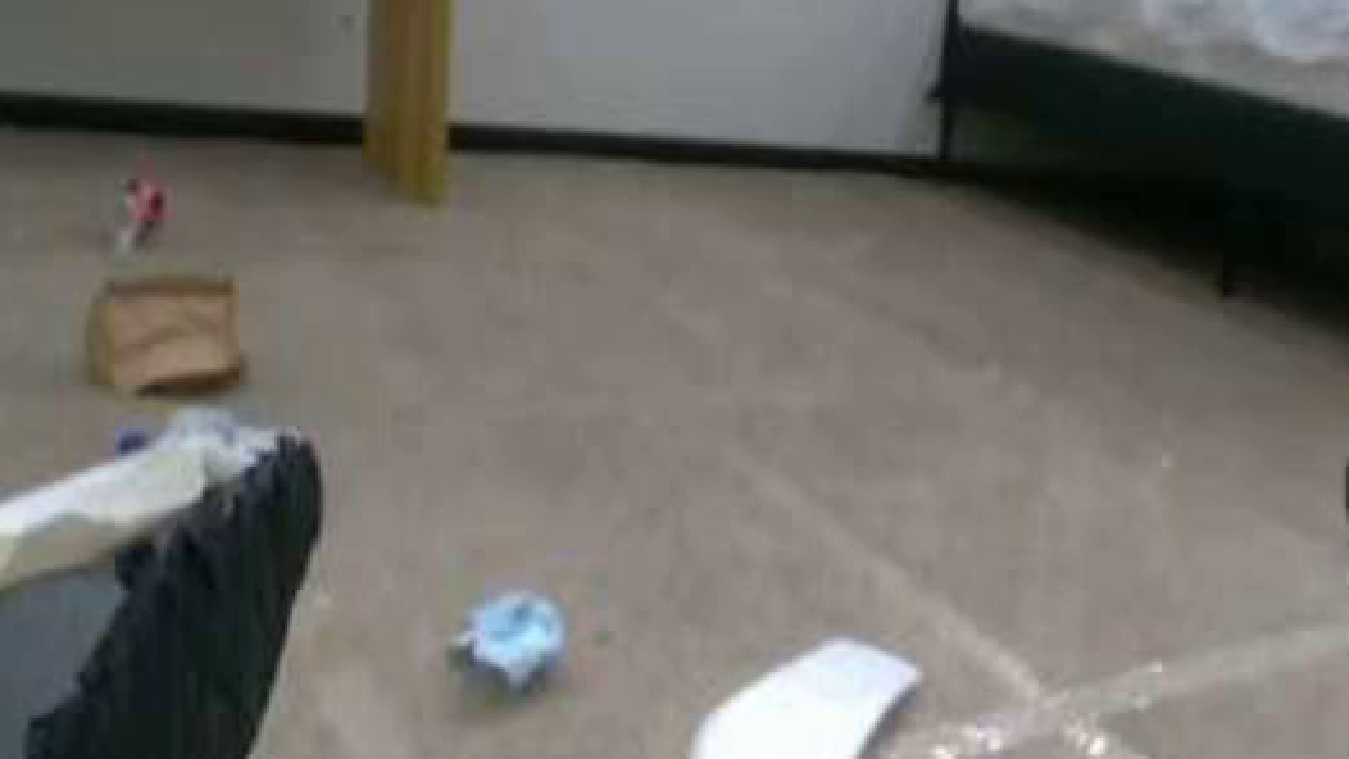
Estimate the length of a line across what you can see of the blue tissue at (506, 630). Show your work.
Physical size ~ 7.3 cm
Edge pixels: (474, 611), (555, 660)
Apparent size = sqrt((555 - 474)**2 + (660 - 611)**2) = 95 px
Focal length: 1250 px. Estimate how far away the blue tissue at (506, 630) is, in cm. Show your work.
Depth = focal length * physical size / apparent size = 1250 * 7.3 / 95 = 96.1 cm
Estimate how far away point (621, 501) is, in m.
1.280
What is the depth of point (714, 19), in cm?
297.8
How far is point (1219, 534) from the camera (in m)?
1.450
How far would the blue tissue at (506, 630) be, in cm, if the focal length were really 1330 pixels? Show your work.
Depth = focal length * physical size / apparent size = 1330 * 7.3 / 95 = 102.2 cm
